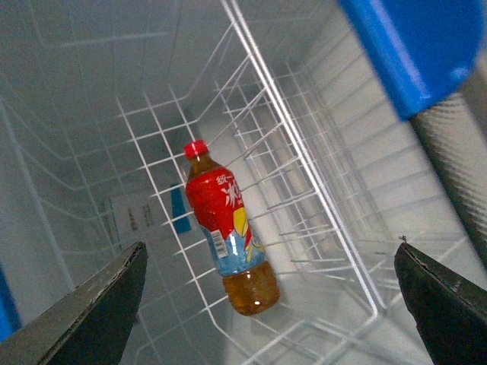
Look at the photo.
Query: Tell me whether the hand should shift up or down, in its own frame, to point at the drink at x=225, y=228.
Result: Move the gripper down.
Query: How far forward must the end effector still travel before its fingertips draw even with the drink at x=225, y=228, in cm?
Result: Estimated 21.8 centimeters.
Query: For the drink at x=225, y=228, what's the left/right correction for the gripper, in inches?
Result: Something like 1.2 inches to the left.
